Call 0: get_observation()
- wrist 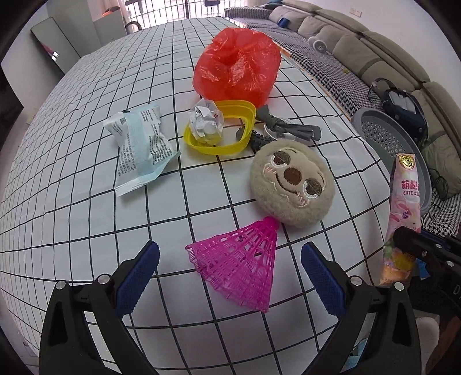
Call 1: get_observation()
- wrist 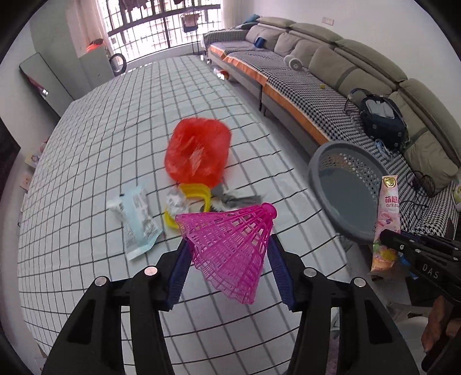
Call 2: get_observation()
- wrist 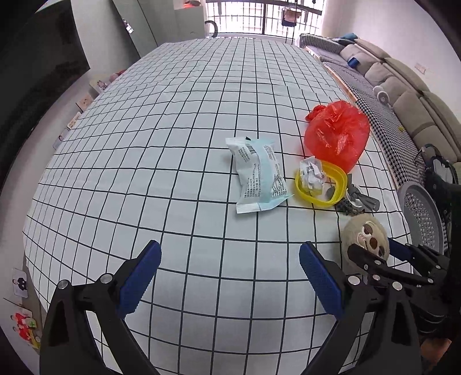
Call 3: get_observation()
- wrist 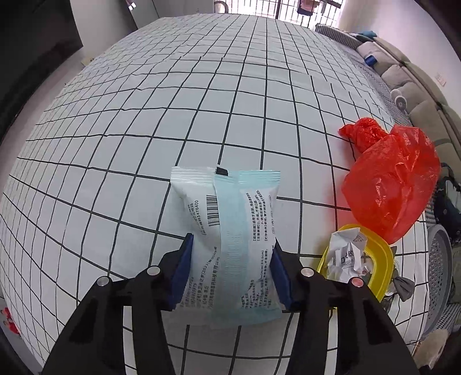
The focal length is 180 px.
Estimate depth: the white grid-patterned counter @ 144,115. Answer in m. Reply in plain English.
About 0.184 m.
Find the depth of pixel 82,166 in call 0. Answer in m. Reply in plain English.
The depth is 0.175 m.
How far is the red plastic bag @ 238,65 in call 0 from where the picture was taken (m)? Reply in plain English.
Close to 0.162 m.
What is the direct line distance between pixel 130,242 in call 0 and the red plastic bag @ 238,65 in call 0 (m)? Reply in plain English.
Straight line: 0.217 m.
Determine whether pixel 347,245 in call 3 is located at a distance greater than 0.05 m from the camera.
Yep.
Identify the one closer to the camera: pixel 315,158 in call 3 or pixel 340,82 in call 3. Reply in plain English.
Pixel 315,158 in call 3 is closest.
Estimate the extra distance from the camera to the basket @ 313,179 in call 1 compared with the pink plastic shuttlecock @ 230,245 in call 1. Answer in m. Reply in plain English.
It's 0.217 m deeper.
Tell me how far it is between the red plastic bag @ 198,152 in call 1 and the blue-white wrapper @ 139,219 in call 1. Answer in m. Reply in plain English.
I'd say 0.133 m.
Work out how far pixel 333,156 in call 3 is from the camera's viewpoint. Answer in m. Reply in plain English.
That's 0.171 m.
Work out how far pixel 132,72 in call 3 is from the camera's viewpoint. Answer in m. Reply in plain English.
It's about 0.235 m away.
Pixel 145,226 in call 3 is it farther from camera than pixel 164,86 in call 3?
Nope.
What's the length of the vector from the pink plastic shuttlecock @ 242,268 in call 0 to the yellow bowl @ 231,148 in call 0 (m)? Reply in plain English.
approx 0.106 m
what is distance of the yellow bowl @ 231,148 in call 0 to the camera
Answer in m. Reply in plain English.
The depth is 0.160 m.
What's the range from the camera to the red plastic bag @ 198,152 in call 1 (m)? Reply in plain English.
It's about 0.255 m away.
